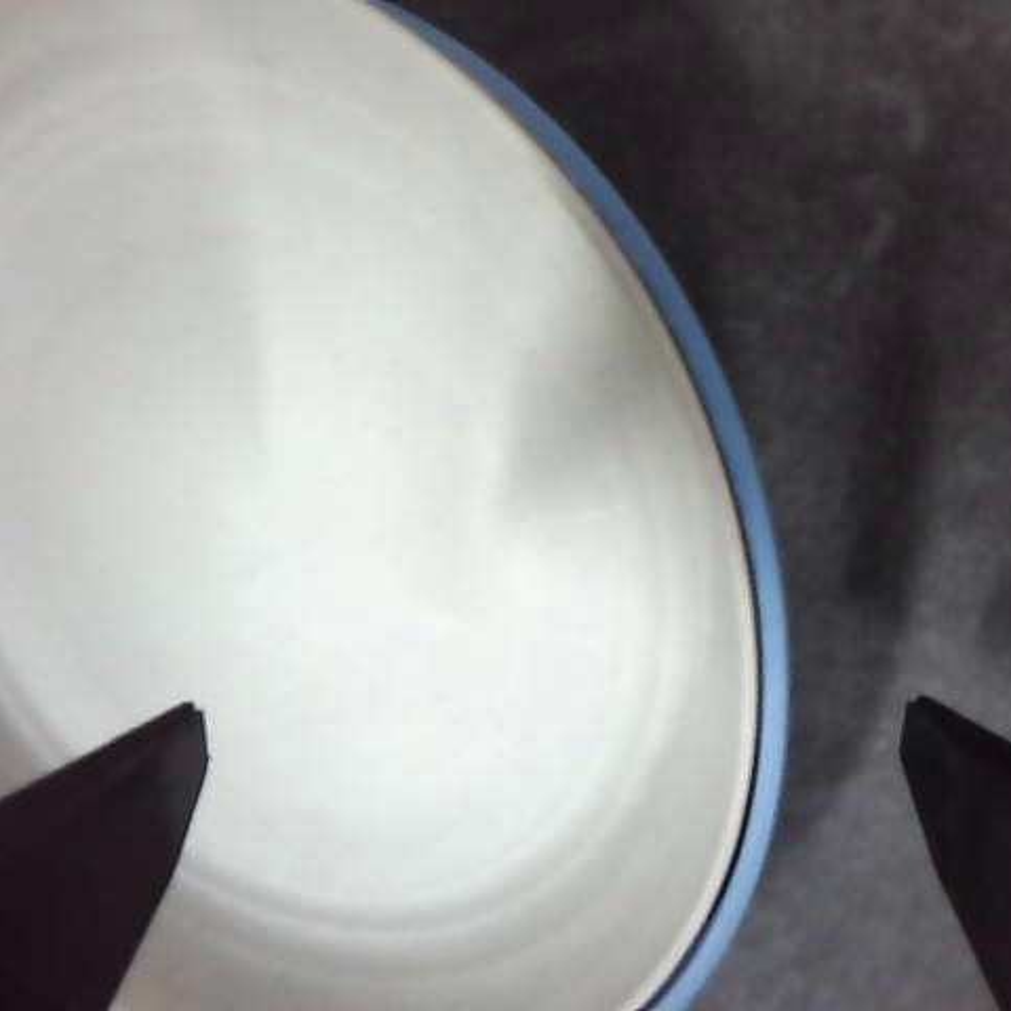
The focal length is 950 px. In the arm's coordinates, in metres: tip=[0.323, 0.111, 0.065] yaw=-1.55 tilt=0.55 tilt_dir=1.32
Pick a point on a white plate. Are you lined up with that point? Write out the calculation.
White plate: at (287, 485)
Spot straight below the gripper: (663, 649)
Error right in the picture: about -0.079 m
Error up in the picture: about 0.018 m
Picture right, in the arm's axes = (cos(yaw), sin(yaw)) = (cos(-1.55), sin(-1.55)) = (0.021, -1.000)
Picture up, in the arm's axes = (-sin(yaw), cos(yaw)) = (1.000, 0.021)
Move = error right * picture right + error up * picture up = -0.079 * (0.021, -1.000) + 0.018 * (1.000, 0.021) = (0.016, 0.079) m
New position = tip + move = (0.323, 0.111) + (0.016, 0.079) = (0.339, 0.190) m
Distance to move = sqrt(0.016^2 + 0.079^2) = 0.081 m
Lined up (within 0.02 m)? 0.081 >= 0.02, so no
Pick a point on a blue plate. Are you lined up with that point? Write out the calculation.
Blue plate: at (771, 653)
Spot straight below the gripper: (663, 649)
Error right in the picture: about 0.022 m
Error up in the picture: about 0.011 m
Picture right, in the arm's axes = (cos(yaw), sin(yaw)) = (cos(-1.55), sin(-1.55)) = (0.021, -1.000)
Picture up, in the arm's axes = (-sin(yaw), cos(yaw)) = (1.000, 0.021)
Move = error right * picture right + error up * picture up = 0.022 * (0.021, -1.000) + 0.011 * (1.000, 0.021) = (0.011, -0.022) m
New position = tip + move = (0.323, 0.111) + (0.011, -0.022) = (0.334, 0.089) m
Distance to move = sqrt(0.011^2 + (-0.022)^2) = 0.025 m
Lined up (within 0.02 m)? 0.025 >= 0.02, so no
